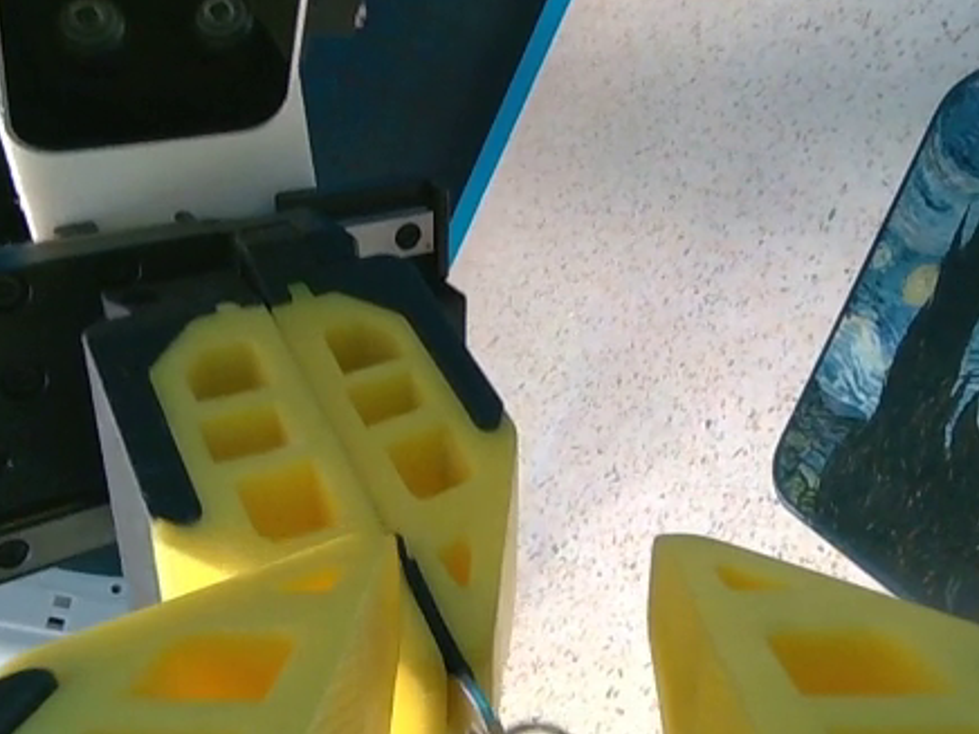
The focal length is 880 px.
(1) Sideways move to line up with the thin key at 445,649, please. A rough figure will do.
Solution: left: 1 centimetre
